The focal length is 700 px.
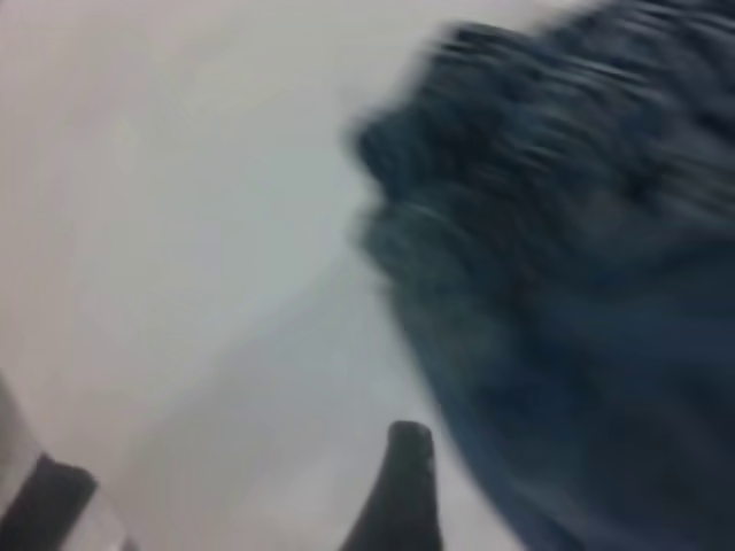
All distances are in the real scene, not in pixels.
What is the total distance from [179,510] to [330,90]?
0.758ft

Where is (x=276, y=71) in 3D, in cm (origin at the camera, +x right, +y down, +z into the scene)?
(-4.5, -11.2, 37.4)

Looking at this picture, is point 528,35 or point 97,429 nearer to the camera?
point 528,35

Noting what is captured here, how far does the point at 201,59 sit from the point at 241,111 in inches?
2.36

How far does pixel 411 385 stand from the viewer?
28.7 centimetres

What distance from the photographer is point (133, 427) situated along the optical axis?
0.41 m

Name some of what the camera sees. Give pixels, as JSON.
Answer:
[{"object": "pants", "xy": [573, 288]}]

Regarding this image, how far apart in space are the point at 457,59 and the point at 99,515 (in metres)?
0.33

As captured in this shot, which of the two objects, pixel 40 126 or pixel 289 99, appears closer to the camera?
pixel 289 99

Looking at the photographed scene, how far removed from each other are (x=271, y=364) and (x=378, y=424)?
72 millimetres

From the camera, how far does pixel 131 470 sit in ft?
1.32

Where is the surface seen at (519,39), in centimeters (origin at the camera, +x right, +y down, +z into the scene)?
(6.4, -9.8, 28.5)

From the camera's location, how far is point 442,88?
11.93 inches

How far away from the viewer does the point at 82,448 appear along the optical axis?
1.436 feet

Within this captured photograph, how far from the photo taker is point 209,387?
0.37 m

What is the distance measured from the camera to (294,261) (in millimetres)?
342

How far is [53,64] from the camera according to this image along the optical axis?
548 millimetres
